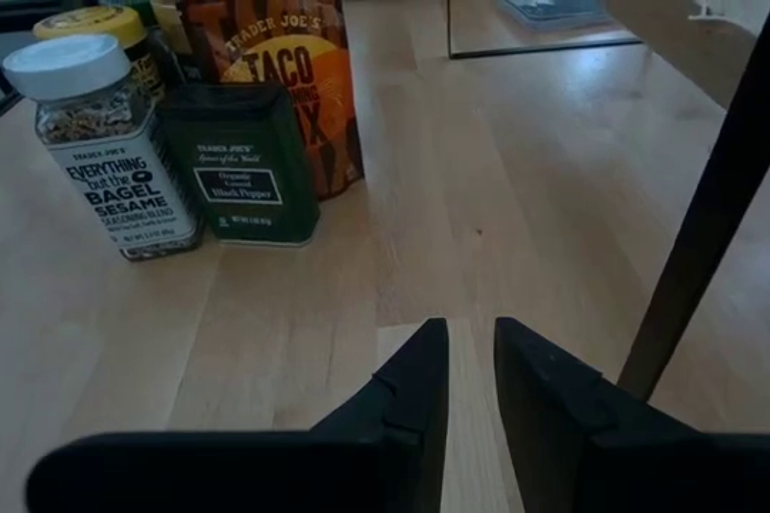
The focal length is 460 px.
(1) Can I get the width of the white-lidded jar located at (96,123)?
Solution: Something like 5 centimetres.
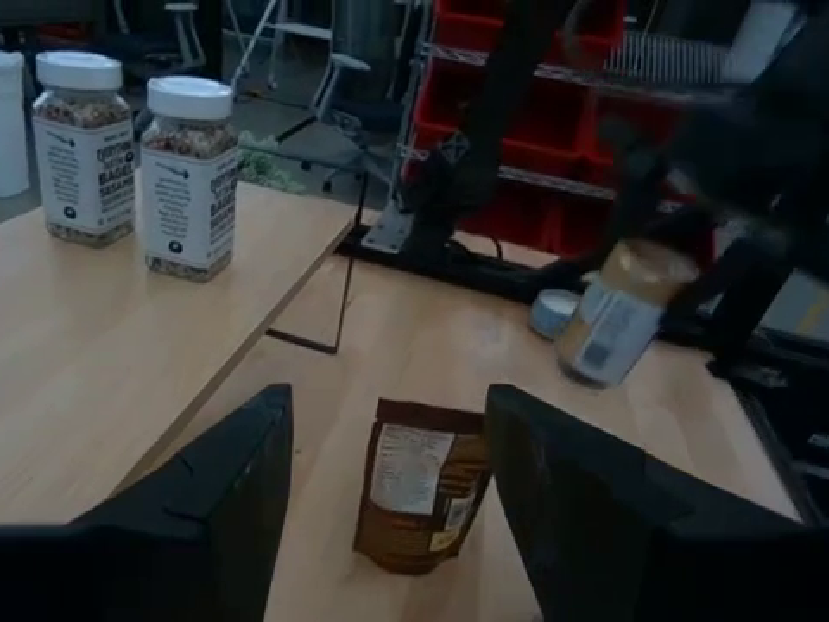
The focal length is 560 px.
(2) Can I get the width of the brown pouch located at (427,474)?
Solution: Something like 7 centimetres.
